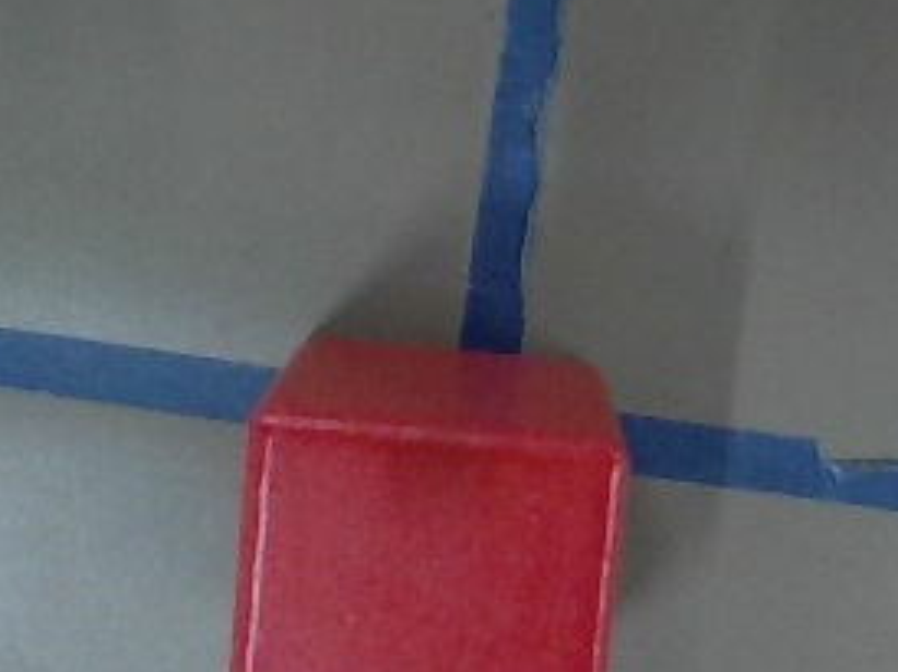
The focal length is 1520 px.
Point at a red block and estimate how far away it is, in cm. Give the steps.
Position in the image: (430, 490)
Opposite edges: (243, 548), (615, 583)
Size in pixels = sqrt((615 - 243)^2 + (583 - 548)^2) = 374 px
Actual size ≈ 4.8 cm
Distance from the camera = focal length * actual size / size in pixels = 1520 * 4.8 / 374 = 19.5 cm
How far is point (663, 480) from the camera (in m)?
0.244
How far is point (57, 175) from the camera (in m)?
0.242
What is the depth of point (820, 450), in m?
0.243
